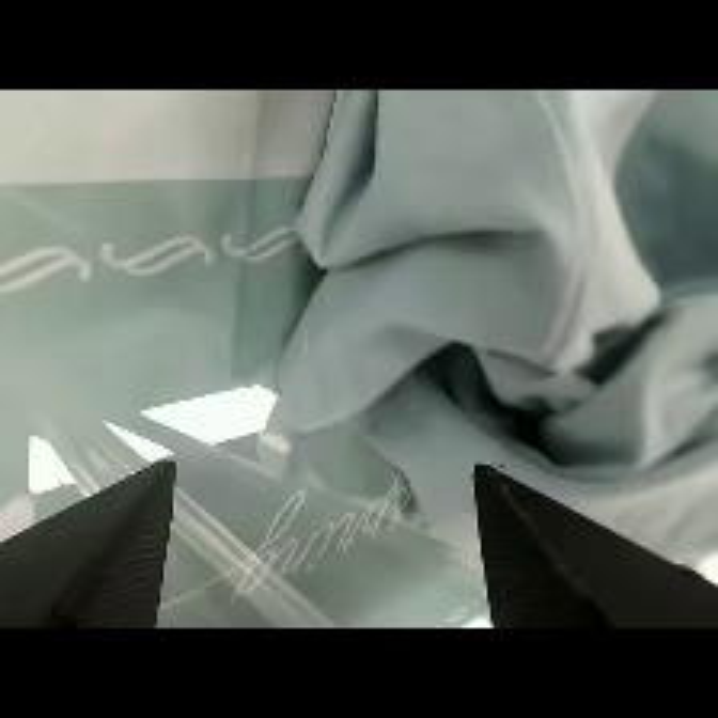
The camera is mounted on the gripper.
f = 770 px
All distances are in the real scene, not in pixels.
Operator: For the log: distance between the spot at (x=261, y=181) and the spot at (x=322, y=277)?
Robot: Best guess: 41 millimeters.
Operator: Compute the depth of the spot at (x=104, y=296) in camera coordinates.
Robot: Approximately 188 millimeters.
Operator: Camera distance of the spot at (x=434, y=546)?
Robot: About 365 millimeters.
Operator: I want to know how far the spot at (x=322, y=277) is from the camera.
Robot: The camera is 241 millimeters from the spot at (x=322, y=277).
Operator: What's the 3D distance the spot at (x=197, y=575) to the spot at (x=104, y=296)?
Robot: The distance is about 106 millimeters.
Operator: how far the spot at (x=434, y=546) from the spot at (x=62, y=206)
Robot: It comes to 251 millimeters.
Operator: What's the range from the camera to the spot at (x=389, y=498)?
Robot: Close to 318 millimeters.
